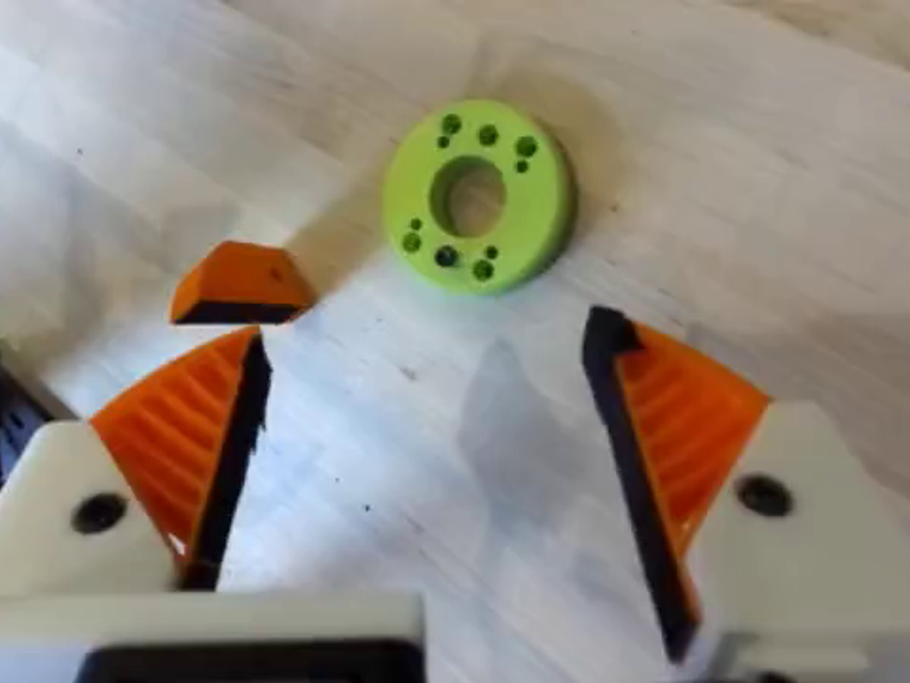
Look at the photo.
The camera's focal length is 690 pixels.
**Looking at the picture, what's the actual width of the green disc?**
approx. 9.1cm

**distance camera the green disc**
approx. 32.5cm

